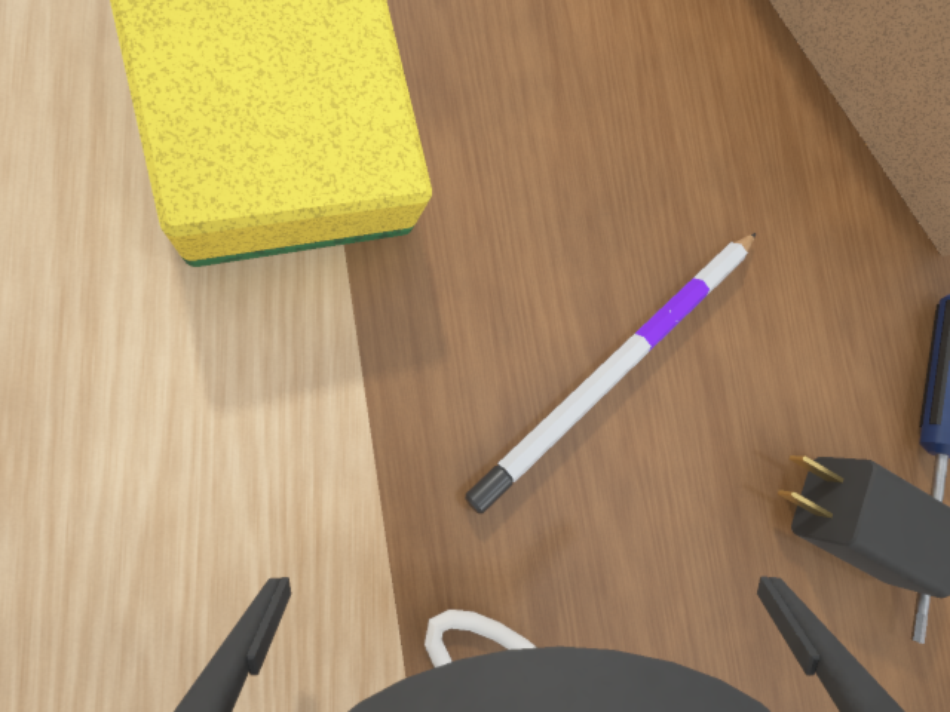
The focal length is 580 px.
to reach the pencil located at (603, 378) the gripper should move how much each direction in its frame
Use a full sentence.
The arm brings its fingertips to the pencil located at (603, 378) by translating the gripper 3 cm right, 3 cm up and 6 cm forward.
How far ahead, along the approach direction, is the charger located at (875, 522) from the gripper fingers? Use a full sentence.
The approach-axis offset between the TCP and the charger located at (875, 522) is 5 cm.
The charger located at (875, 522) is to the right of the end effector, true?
Yes.
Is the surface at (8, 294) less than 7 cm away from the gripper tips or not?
No.
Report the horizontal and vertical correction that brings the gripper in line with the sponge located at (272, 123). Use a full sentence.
To face the sponge located at (272, 123) head-on, the hand should translate 6 cm left and 10 cm up.
